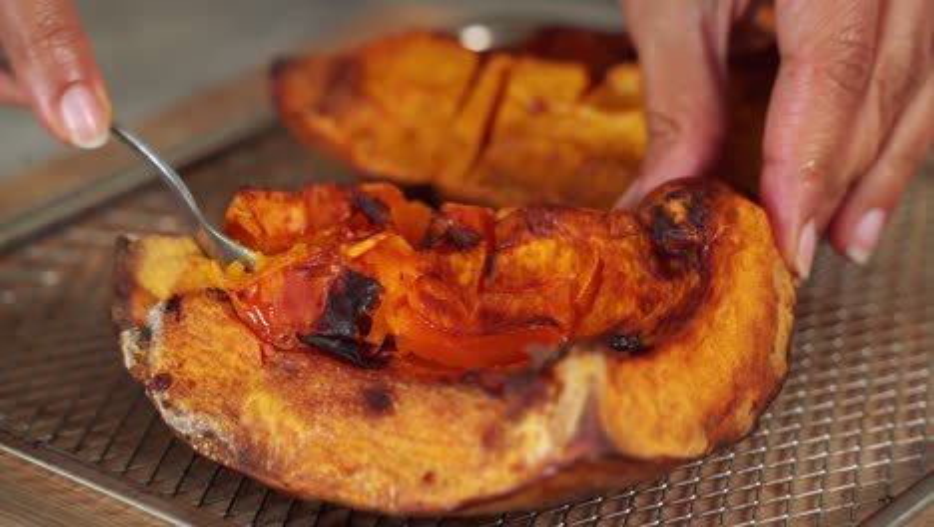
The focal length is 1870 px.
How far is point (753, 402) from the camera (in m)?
0.39
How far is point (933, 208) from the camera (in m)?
0.57
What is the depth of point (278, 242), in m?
0.43
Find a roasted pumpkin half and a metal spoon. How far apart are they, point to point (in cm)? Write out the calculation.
Roasted pumpkin half: at (462, 344), depth ≈ 40.2 cm
Metal spoon: at (180, 188), depth ≈ 44.3 cm
Offset across the image ≈ 7.5 cm
Depth offset = 44.3 − 40.2 = 4.1 cm
Straight-line distance = √(offset across the image² + depth offset²) = √(7.5² + 4.1²) = 8.5 cm
